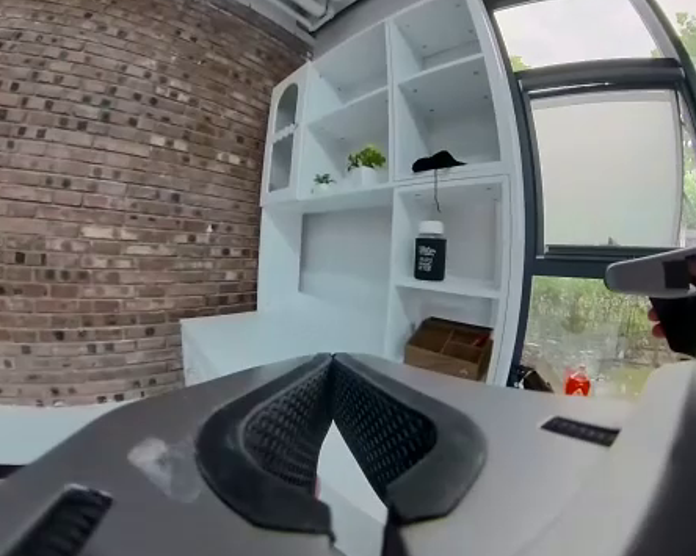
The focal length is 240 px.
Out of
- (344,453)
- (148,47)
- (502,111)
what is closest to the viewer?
(344,453)

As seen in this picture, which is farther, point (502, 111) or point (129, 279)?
point (129, 279)

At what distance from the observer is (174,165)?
0.768 meters

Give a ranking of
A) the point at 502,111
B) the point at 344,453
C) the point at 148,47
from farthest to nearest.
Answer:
the point at 148,47 → the point at 502,111 → the point at 344,453

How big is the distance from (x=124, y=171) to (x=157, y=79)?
44.1 cm

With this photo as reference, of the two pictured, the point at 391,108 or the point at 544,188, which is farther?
the point at 544,188

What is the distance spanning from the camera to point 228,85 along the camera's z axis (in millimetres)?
841

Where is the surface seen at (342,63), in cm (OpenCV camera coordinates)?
(-0.4, -86.6, 72.8)

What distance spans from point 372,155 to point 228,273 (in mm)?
845

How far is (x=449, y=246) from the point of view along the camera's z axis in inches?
29.62

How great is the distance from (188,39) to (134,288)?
117.8 cm

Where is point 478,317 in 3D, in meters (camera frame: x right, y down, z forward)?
(0.397, 0.127, 0.689)

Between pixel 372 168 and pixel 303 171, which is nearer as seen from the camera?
pixel 372 168

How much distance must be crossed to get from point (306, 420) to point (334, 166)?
3.276 feet

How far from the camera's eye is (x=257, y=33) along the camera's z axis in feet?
2.807

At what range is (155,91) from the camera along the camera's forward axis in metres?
0.611

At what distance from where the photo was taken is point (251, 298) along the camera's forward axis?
1180mm

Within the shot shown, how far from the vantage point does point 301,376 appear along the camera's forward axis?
0.093 m

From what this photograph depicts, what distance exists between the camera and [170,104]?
0.674 metres

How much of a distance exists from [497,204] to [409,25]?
2.210ft

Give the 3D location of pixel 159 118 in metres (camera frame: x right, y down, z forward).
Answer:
(-0.780, -0.639, 0.661)

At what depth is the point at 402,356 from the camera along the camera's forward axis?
67.2 cm

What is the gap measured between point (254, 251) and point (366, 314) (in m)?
0.636
